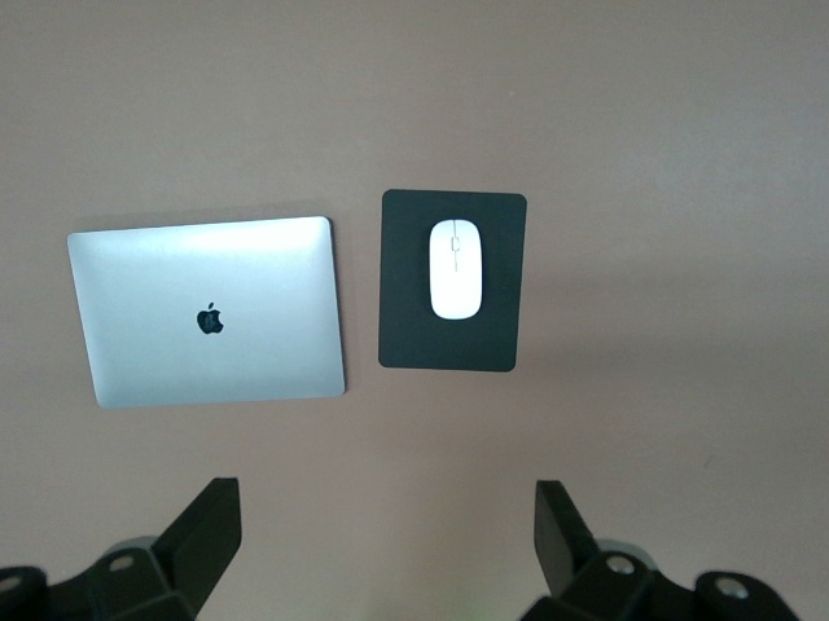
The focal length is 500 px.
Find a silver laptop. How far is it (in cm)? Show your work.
Location: (202, 313)
Endpoints: (82, 322), (337, 305)
Apparent size = sqrt((337 - 82)^2 + (322 - 305)^2) = 256 px
Physical size: about 30.4 cm
Distance from the camera = focal length * physical size / apparent size = 500 * 30.4 / 256 = 59.4 cm
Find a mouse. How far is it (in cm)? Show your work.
Location: (456, 271)
Endpoints: (455, 220), (455, 318)
Apparent size = 318 - 220 = 98 px
Physical size: about 11.1 cm
Distance from the camera = focal length * physical size / apparent size = 500 * 11.1 / 98 = 56.6 cm
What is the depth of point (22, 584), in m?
0.101
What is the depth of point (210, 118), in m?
0.555
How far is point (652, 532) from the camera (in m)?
0.643
